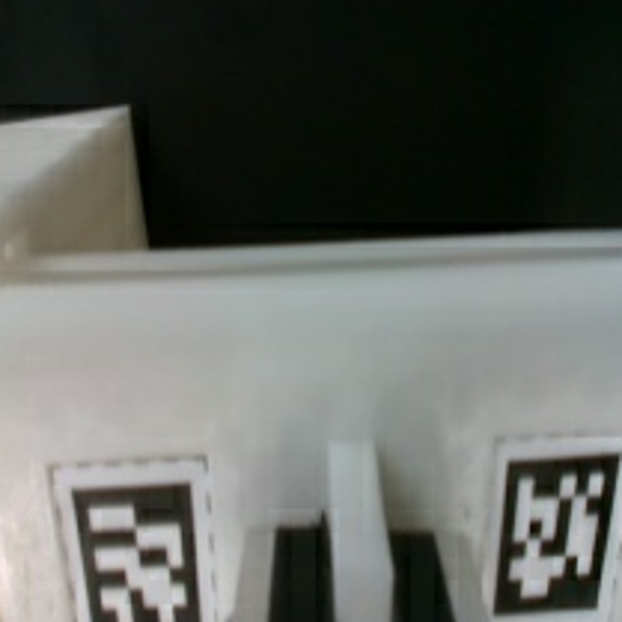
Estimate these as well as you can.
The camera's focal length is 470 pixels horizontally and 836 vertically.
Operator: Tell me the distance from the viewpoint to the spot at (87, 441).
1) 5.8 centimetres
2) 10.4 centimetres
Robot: 2) 10.4 centimetres
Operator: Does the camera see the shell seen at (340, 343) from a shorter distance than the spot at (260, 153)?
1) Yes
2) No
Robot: 1) Yes
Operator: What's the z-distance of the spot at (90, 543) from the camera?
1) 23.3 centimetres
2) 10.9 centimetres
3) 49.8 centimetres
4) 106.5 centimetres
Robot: 2) 10.9 centimetres
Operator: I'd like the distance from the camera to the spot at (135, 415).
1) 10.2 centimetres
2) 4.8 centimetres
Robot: 1) 10.2 centimetres
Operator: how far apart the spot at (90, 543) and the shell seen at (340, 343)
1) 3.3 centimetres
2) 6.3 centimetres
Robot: 2) 6.3 centimetres
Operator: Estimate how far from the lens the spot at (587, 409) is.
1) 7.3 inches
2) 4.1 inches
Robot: 2) 4.1 inches
